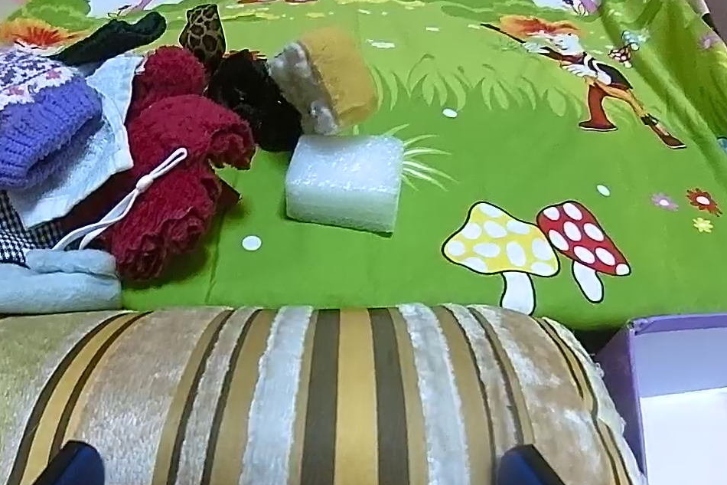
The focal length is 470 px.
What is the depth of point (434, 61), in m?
0.353
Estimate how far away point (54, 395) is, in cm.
12.4
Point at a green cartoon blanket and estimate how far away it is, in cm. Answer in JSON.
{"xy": [588, 164], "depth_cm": 27.3}
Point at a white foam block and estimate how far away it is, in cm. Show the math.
Position in the image: (346, 181)
Edge pixels: (288, 170), (400, 186)
Span in the image = √((400 − 288)² + (186 − 170)²) = 113 px
Actual span ≈ 5.7 cm
Depth = focal length × actual span / span in the image = 470 × 5.7 / 113 = 23.7 cm
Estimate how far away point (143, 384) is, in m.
0.126
